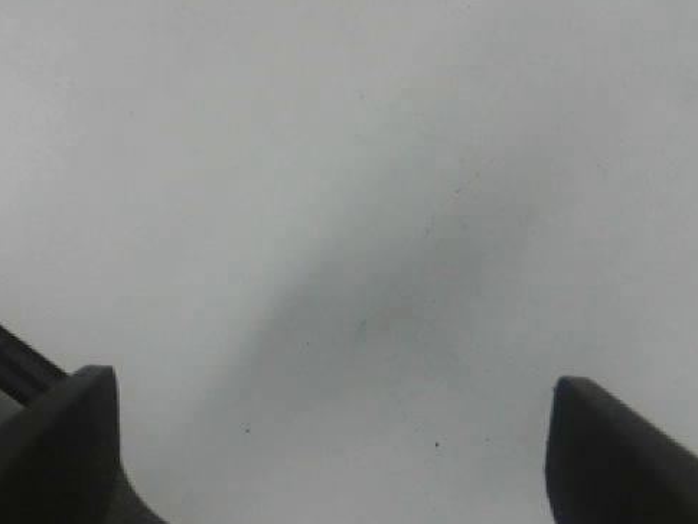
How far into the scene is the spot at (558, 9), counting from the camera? 32.1 cm
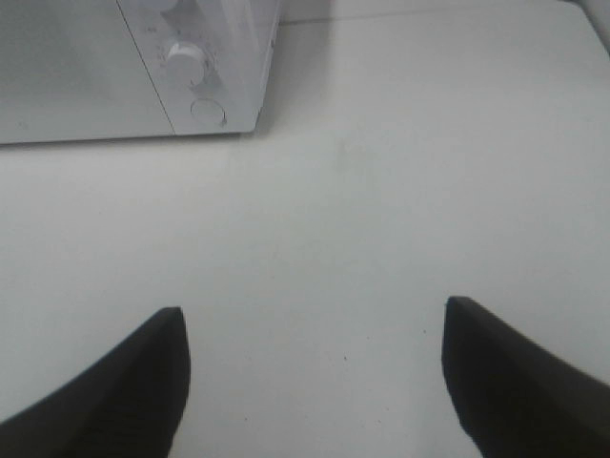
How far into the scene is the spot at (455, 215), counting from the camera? 45.1 cm
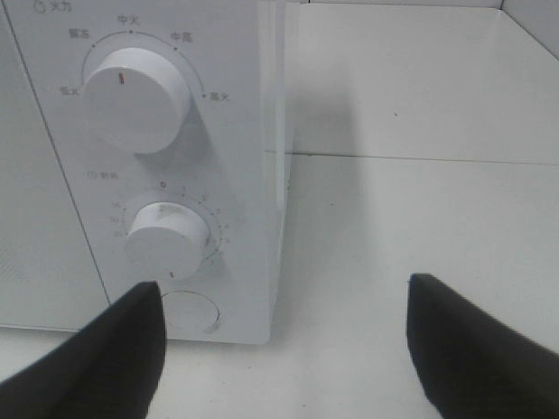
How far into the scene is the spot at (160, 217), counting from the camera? 20.4 cm
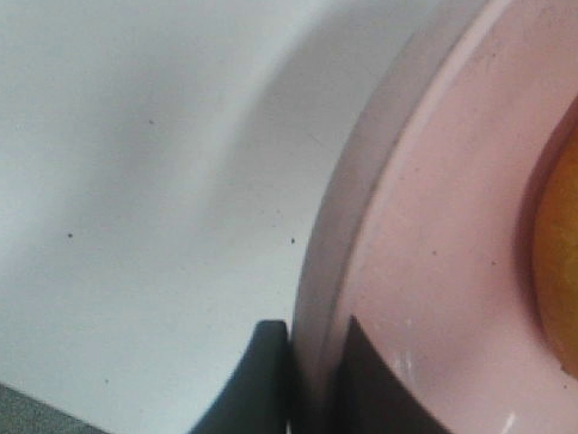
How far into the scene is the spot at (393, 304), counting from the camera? 12.9 cm
